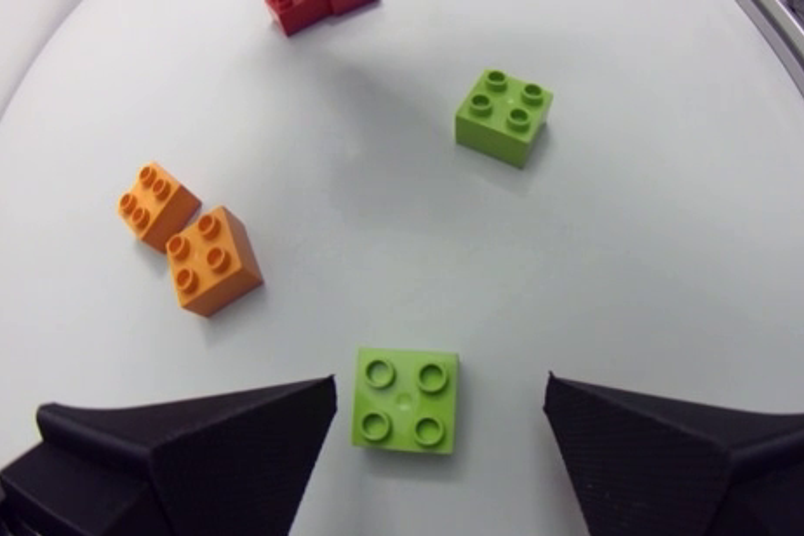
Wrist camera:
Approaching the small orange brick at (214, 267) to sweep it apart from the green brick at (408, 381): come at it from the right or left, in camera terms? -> Right
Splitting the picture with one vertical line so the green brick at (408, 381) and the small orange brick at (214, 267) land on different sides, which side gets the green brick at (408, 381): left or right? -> Right
